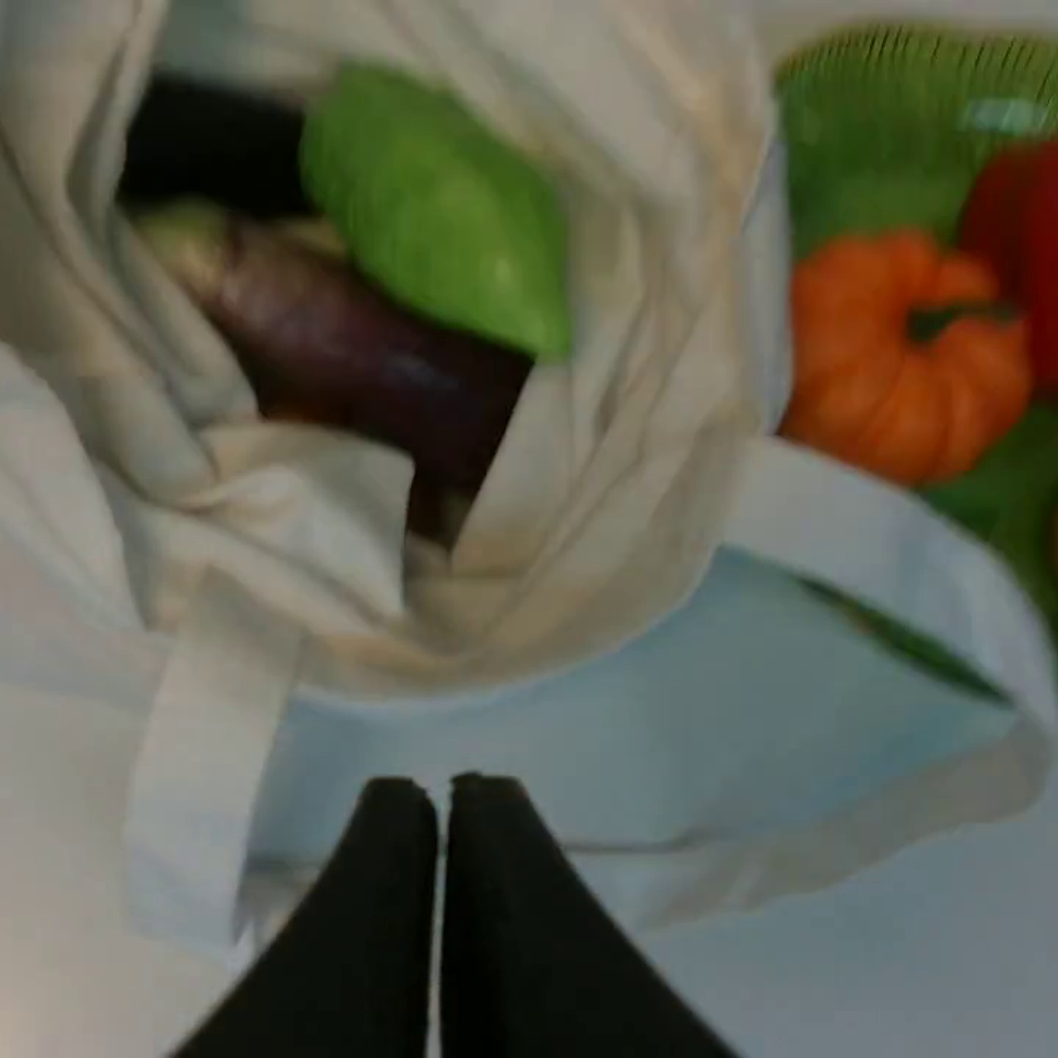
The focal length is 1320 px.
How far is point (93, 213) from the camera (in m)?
0.296
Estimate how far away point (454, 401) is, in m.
0.324
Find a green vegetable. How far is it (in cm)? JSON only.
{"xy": [441, 203], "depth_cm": 30.2}
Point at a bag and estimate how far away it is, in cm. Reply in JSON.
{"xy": [62, 531], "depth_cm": 25.4}
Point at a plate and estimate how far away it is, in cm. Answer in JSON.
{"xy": [911, 97], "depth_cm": 46.2}
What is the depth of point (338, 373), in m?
0.319
